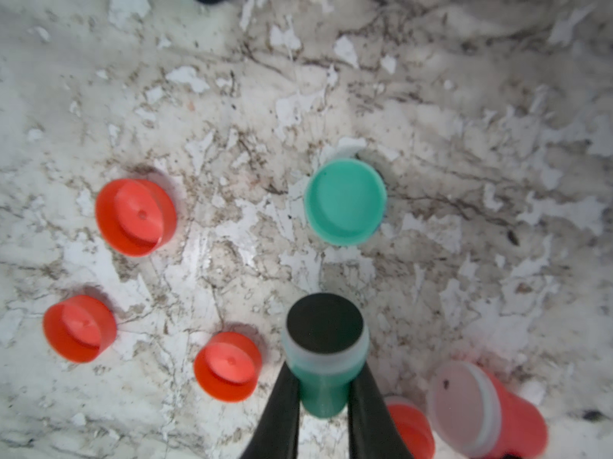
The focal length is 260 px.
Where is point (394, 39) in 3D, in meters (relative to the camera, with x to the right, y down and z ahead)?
(0.027, -0.054, 0.077)

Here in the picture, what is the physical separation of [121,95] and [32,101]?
0.035 m

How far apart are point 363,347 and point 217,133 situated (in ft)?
0.270

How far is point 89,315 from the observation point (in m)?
0.109

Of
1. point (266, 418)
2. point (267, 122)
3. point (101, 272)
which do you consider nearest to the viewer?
point (266, 418)

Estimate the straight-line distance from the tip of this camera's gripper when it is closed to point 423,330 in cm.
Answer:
4.3

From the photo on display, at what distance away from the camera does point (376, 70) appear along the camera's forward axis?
0.080m

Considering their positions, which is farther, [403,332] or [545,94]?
[403,332]

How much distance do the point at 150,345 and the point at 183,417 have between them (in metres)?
0.037

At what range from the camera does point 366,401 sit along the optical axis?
72 millimetres

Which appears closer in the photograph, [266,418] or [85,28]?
[266,418]

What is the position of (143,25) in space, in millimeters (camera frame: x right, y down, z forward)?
(-54, -63, 87)

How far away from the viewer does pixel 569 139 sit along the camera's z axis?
0.077 meters

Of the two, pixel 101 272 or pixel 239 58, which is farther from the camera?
pixel 101 272

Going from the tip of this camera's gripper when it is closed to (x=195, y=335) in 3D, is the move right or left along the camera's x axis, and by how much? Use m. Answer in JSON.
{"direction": "left", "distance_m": 0.052}

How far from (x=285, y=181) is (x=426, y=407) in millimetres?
103

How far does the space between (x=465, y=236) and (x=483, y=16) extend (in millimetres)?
63

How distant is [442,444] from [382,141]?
120mm

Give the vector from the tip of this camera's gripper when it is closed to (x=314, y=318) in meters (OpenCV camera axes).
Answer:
(-0.002, -0.023, -0.012)

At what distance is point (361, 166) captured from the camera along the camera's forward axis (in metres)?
0.082

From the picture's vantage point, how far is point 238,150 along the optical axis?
0.092 metres

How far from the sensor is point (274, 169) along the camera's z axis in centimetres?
9.2

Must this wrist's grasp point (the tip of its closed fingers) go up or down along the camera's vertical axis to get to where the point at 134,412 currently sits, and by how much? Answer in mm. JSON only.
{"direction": "down", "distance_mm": 32}

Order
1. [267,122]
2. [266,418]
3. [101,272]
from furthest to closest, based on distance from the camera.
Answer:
[101,272]
[267,122]
[266,418]

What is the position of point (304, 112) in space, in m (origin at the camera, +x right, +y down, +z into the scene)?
(0.000, -0.037, 0.086)

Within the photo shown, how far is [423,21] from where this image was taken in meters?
0.075

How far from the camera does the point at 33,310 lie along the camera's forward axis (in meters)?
0.121
